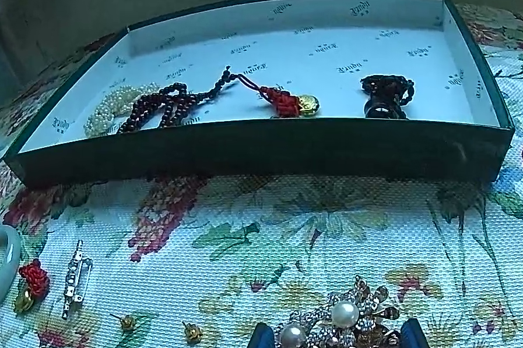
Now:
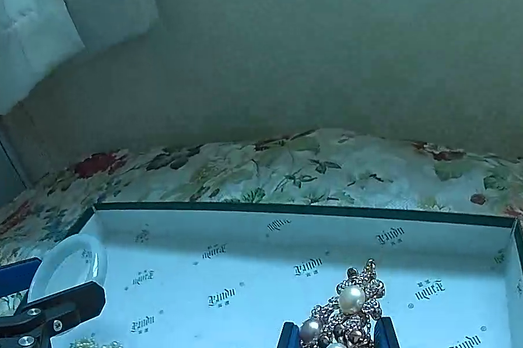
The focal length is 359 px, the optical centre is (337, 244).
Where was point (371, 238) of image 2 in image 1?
[346, 11]
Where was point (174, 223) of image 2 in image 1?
[198, 23]
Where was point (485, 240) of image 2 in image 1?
[426, 7]
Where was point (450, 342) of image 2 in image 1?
[406, 51]
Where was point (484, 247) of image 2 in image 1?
[426, 13]
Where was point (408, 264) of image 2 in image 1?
[373, 25]
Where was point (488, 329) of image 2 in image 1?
[433, 47]
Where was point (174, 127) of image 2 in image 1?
[175, 5]
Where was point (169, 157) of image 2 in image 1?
hidden
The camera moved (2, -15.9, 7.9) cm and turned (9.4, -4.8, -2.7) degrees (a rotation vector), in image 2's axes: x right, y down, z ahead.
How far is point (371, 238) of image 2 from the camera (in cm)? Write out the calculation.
Match in image 1: (346, 11)
Lens distortion: too large to triangulate
Estimated depth ≈ 22.3 cm
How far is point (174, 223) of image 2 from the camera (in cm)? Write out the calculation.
Match in image 1: (198, 23)
Lens distortion: too large to triangulate
Estimated depth ≈ 24.9 cm
